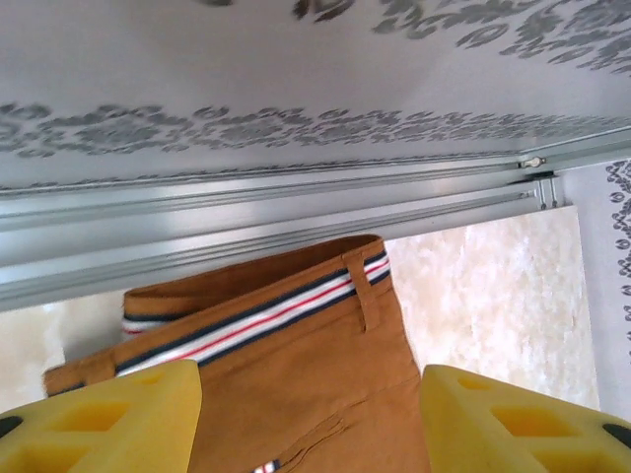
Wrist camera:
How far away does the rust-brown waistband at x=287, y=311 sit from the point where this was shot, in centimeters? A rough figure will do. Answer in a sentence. The range from the camera to the rust-brown waistband at x=287, y=311 is 23 cm.
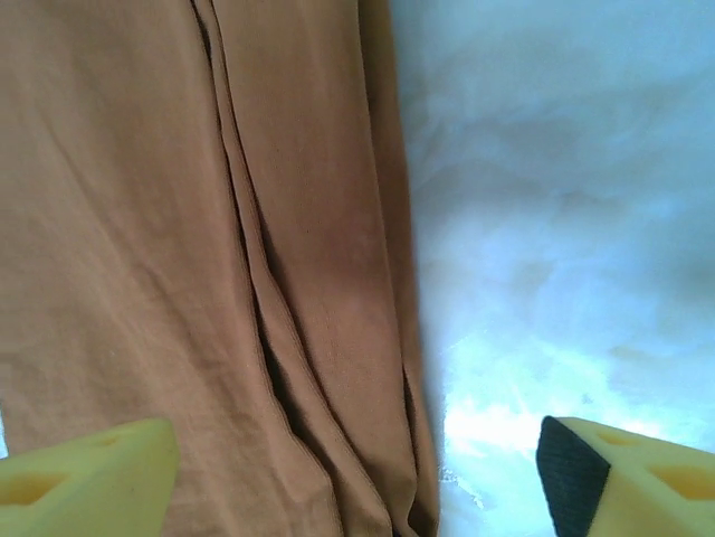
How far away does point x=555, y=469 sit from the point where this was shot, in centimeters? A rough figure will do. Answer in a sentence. The range from the camera to point x=555, y=469 is 9 cm.
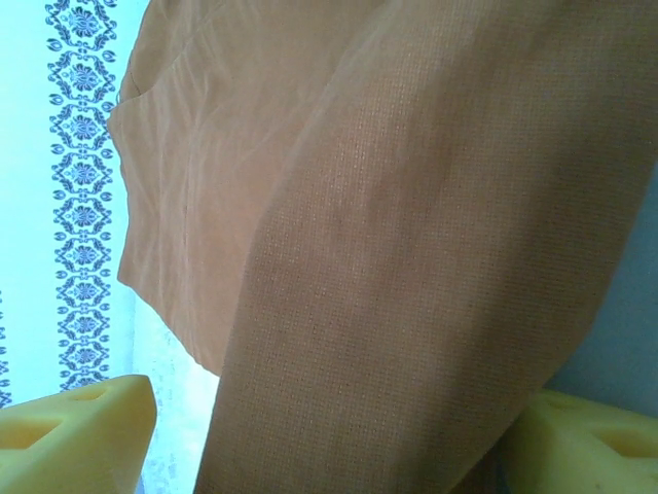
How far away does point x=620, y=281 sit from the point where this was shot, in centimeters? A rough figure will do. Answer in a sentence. The range from the camera to point x=620, y=281 is 8 cm.
